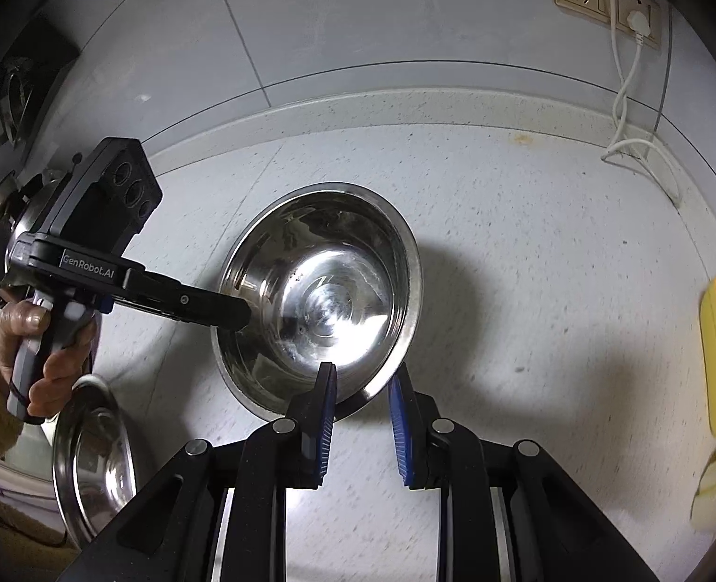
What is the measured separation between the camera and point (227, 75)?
27.7cm

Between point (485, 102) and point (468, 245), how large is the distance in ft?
0.635

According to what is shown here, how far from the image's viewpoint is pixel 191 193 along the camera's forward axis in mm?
371

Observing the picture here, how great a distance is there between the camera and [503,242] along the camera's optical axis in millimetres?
205

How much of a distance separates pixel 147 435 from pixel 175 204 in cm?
33.7

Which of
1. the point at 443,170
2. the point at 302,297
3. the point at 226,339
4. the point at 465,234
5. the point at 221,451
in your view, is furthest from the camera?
the point at 443,170

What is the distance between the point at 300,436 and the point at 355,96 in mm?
346

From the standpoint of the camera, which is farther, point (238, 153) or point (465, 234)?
point (238, 153)

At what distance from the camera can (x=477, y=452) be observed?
0.062 meters

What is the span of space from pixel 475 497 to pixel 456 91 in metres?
0.347

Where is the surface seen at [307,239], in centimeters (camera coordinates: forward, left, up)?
(17.7, 3.2, 3.2)

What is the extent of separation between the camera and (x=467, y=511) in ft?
0.147

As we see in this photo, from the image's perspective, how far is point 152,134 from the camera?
15.55 inches

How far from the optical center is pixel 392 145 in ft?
0.962

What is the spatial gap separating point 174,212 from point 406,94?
357mm

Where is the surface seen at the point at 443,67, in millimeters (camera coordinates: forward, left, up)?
(229, -90, 239)

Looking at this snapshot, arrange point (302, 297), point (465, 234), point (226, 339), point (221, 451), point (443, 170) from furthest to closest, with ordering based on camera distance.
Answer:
point (443, 170)
point (465, 234)
point (302, 297)
point (226, 339)
point (221, 451)

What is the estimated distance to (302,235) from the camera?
0.576 feet

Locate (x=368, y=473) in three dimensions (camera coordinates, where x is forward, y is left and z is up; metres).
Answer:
(0.146, -0.006, -0.107)

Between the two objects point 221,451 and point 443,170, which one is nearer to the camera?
point 221,451

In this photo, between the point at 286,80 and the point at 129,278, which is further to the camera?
the point at 286,80

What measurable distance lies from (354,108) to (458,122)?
127mm

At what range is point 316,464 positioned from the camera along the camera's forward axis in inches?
2.72
